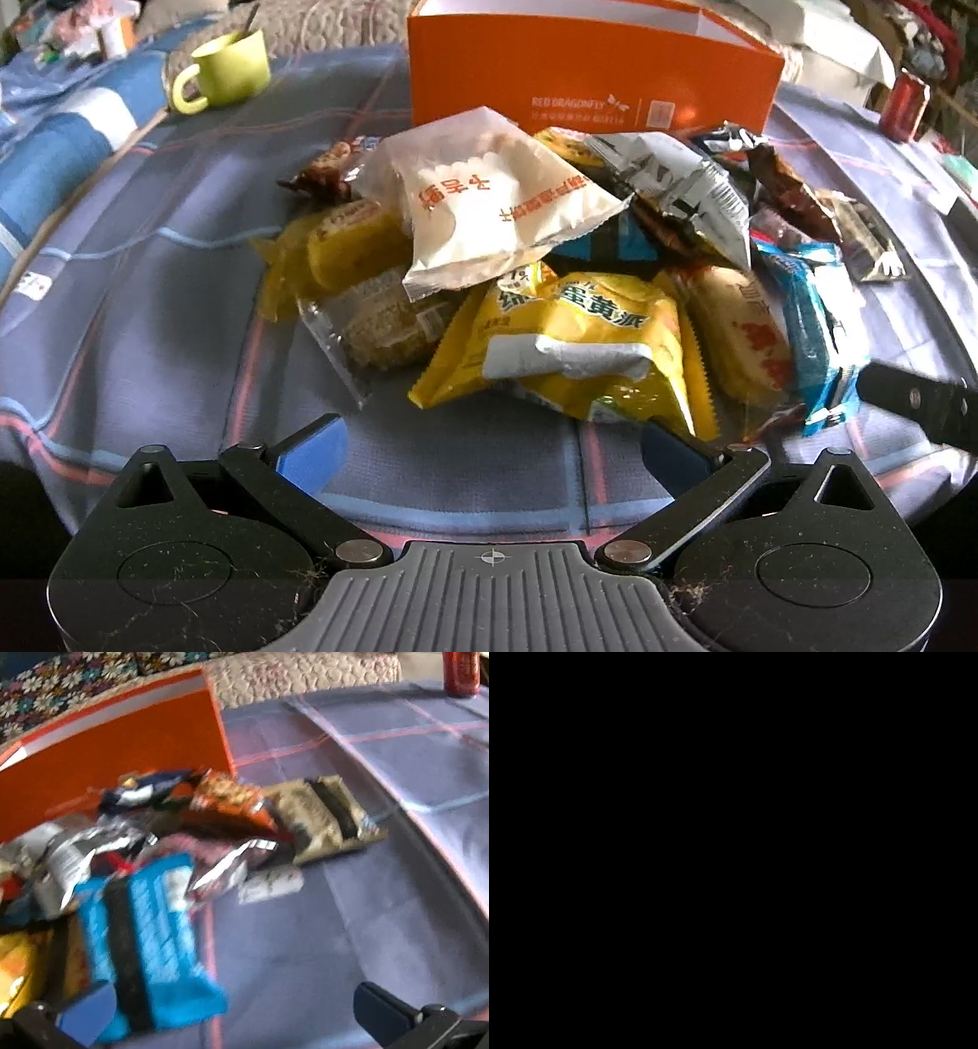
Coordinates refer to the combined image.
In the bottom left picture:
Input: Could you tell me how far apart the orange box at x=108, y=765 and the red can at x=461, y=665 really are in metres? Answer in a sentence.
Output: Measured point to point, the orange box at x=108, y=765 and the red can at x=461, y=665 are 0.545 m apart.
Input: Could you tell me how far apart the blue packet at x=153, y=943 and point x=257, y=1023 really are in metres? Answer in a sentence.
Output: Measured point to point, the blue packet at x=153, y=943 and point x=257, y=1023 are 0.065 m apart.
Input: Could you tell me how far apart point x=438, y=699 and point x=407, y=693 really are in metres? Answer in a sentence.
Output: Measured point to point, point x=438, y=699 and point x=407, y=693 are 0.057 m apart.
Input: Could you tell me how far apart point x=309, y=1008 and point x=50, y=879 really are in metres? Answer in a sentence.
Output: Measured point to point, point x=309, y=1008 and point x=50, y=879 are 0.174 m apart.
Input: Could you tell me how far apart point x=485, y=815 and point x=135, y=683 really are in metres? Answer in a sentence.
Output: Measured point to point, point x=485, y=815 and point x=135, y=683 are 1.214 m apart.
